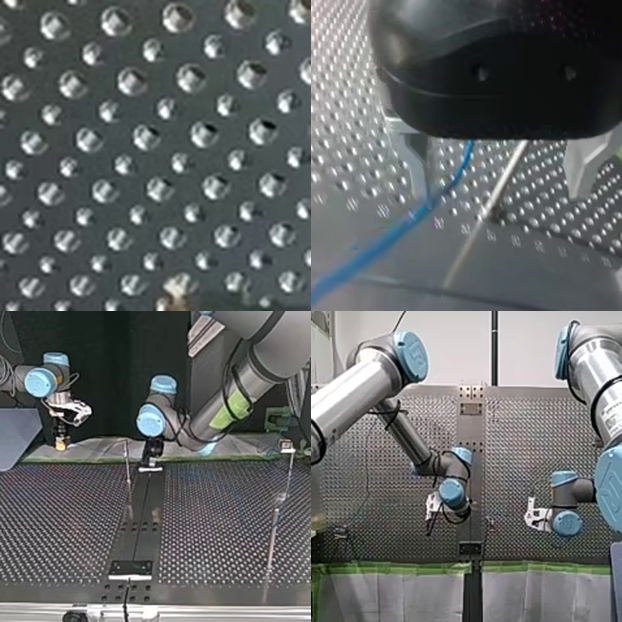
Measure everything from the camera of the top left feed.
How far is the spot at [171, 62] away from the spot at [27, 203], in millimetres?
81
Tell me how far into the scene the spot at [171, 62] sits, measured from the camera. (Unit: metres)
0.310
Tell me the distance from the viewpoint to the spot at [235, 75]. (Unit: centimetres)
30.6
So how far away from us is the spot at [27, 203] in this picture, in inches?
14.0
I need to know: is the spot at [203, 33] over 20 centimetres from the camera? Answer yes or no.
yes
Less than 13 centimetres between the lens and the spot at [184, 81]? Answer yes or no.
no
